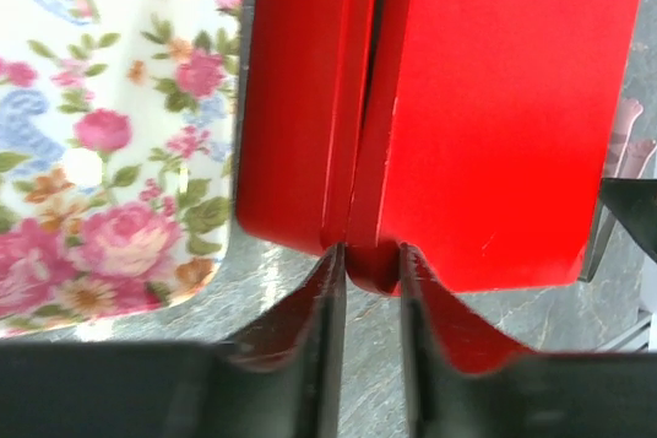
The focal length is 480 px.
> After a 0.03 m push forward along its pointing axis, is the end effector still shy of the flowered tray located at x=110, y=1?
Yes
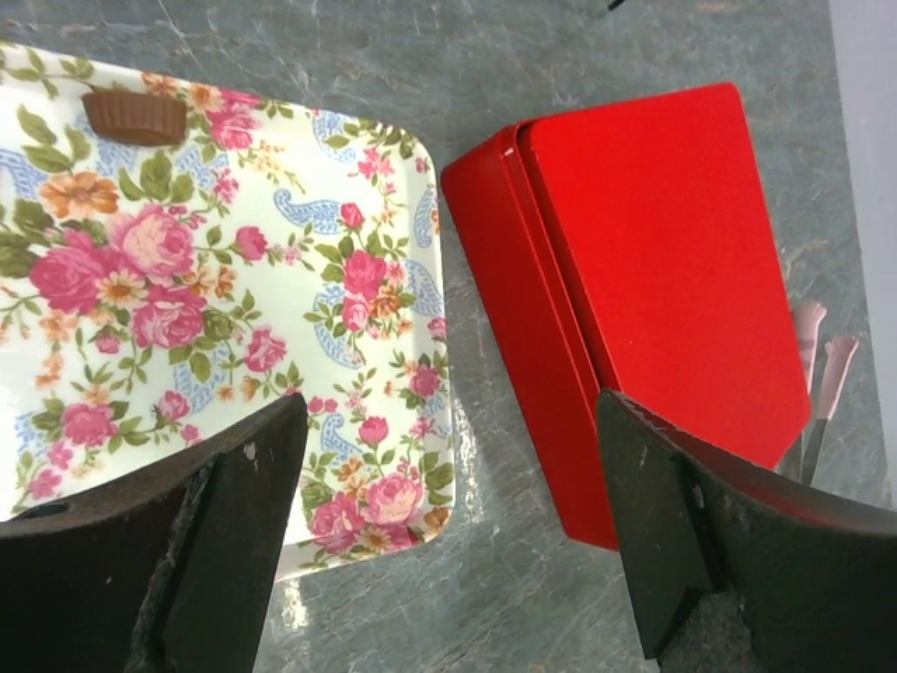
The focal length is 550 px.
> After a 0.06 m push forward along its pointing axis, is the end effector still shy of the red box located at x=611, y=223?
Yes
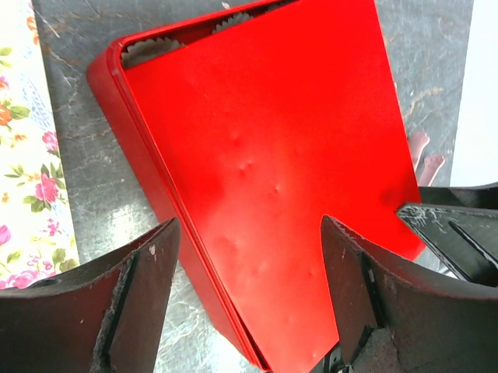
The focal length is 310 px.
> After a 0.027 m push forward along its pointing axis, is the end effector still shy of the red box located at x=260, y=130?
Yes
